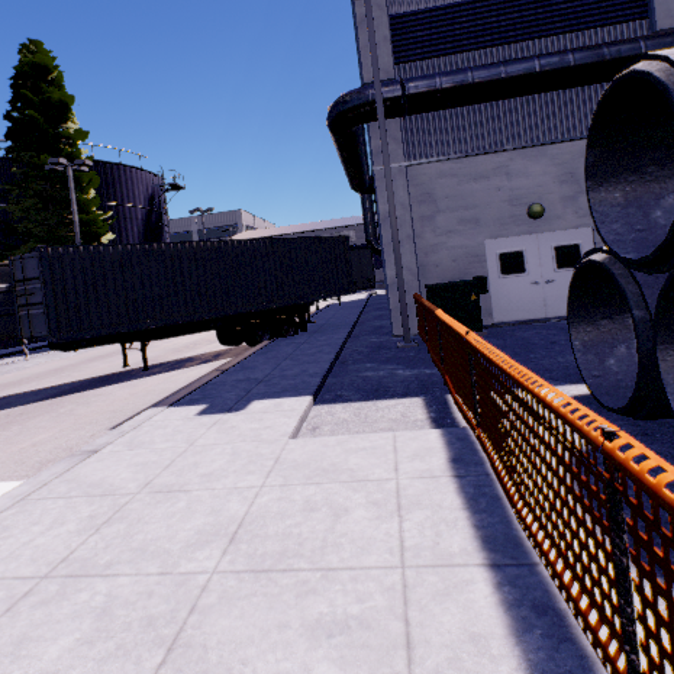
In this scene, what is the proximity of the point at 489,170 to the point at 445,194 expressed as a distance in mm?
1412

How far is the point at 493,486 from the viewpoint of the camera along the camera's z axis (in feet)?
13.2

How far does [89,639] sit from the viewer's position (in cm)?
274

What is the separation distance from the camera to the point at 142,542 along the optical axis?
12.1ft

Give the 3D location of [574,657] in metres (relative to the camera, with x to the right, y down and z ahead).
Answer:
(1.08, 1.44, 2.34)

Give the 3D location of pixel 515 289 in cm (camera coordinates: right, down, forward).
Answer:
(525, -148, 1390)

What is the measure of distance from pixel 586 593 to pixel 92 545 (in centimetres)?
340

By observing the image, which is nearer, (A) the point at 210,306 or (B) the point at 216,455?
(B) the point at 216,455

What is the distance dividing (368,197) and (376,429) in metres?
32.2

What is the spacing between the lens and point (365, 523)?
364cm

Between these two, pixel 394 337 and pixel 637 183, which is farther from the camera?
pixel 394 337

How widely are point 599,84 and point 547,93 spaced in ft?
4.58

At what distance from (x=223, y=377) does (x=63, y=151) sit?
79.9 ft

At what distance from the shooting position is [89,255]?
38.9ft

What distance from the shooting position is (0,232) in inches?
1108

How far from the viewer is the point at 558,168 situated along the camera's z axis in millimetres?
13186

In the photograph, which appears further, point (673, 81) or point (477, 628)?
point (673, 81)

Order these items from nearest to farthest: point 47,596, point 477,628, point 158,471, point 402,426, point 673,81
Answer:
point 477,628 → point 47,596 → point 673,81 → point 158,471 → point 402,426

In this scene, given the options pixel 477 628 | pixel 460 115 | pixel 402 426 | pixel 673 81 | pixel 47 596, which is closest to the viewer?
pixel 477 628

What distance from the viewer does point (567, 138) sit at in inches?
504

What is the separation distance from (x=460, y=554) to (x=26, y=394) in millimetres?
12833

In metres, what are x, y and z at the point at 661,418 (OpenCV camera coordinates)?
(3.54, 0.85, 5.38)

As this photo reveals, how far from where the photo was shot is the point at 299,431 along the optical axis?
638 centimetres
